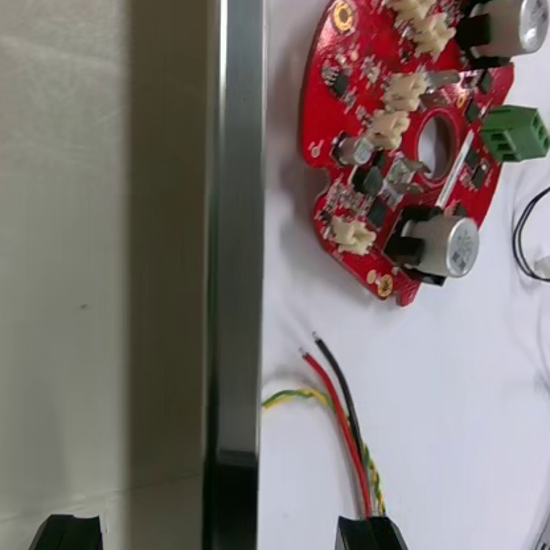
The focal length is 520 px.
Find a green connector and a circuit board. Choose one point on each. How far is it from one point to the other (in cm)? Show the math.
Green connector: pixel (504, 134), depth: about 15.2 cm
Circuit board: pixel (351, 62), depth: about 12.8 cm
Offset in the image plane: about 5.2 cm
Depth offset = 15.2 - 12.8 = 2.4 cm
Distance = sqrt(offset in the image plane^2 + depth offset^2) = sqrt(5.2^2 + 2.4^2) = 5.7 cm
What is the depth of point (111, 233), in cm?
11.7
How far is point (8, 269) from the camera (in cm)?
10.7
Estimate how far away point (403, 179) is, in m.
0.139
